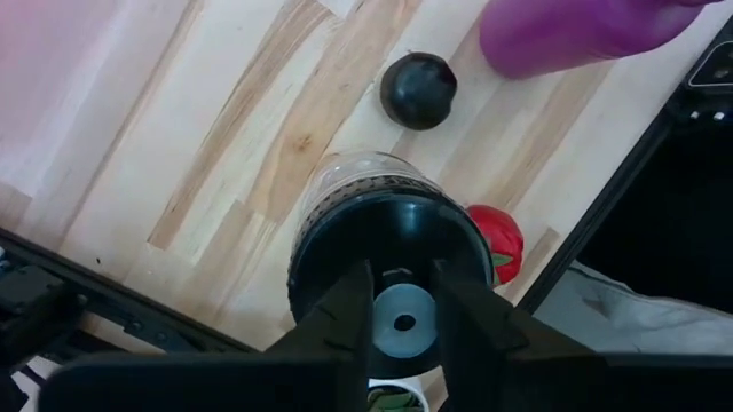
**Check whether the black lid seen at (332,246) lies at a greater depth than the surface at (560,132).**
no

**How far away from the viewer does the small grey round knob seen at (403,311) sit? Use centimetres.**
9.8 centimetres

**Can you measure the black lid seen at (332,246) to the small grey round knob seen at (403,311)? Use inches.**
1.1 inches

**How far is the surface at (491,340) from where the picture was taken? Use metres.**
0.062 metres

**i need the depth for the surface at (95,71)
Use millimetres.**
271 millimetres

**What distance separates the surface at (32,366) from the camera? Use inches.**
12.0 inches

